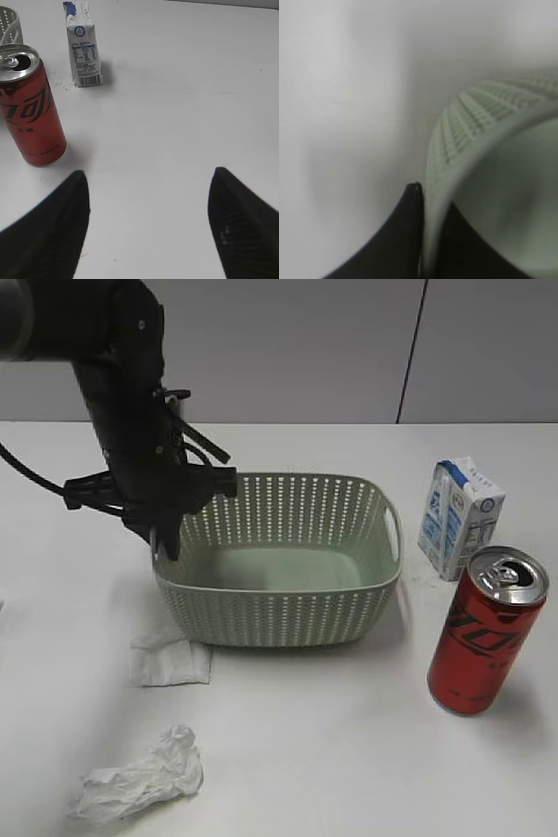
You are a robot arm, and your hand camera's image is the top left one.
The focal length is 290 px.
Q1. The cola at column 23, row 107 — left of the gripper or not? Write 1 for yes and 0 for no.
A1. 1

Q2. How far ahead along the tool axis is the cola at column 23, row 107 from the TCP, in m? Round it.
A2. 0.17

